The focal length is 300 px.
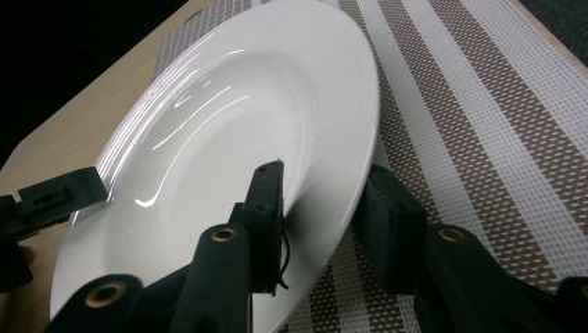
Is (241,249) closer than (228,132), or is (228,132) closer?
(241,249)

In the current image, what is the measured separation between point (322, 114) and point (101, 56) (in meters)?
1.816

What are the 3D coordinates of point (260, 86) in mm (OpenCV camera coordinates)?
(-21, -50, 189)

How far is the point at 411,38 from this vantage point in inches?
6.12

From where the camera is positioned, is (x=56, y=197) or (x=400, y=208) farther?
(x=56, y=197)

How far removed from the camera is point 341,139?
91 millimetres

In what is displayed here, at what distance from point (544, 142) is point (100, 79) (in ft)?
1.909

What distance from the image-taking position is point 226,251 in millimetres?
61

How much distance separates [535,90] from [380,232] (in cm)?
8.8

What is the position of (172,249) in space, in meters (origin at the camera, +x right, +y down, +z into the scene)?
(-0.072, 0.050, 0.180)

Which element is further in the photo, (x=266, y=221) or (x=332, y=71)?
(x=332, y=71)

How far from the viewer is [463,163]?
0.365 ft

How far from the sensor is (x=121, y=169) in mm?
210

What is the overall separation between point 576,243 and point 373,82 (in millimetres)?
73

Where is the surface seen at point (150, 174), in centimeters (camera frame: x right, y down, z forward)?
(-10.2, 0.6, 21.4)

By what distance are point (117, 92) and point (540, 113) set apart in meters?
0.452

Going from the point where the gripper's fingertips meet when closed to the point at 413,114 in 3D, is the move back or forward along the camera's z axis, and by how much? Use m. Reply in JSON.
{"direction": "forward", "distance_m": 0.021}

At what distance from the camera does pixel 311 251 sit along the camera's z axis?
0.080m

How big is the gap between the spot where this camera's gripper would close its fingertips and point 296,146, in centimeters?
4.1

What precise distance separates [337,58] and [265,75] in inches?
3.20

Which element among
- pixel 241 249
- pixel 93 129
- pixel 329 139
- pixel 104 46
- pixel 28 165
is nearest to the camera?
pixel 241 249

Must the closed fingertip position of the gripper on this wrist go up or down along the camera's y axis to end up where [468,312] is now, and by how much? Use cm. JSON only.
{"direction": "down", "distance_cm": 1.8}

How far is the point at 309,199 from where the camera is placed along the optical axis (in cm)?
9.1

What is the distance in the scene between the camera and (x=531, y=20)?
12.3cm

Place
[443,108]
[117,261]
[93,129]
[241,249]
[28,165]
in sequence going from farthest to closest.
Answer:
[28,165]
[93,129]
[117,261]
[443,108]
[241,249]

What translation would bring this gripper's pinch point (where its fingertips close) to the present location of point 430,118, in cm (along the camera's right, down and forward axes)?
(5.0, -2.7, 1.6)

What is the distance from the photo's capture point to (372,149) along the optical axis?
0.081 metres
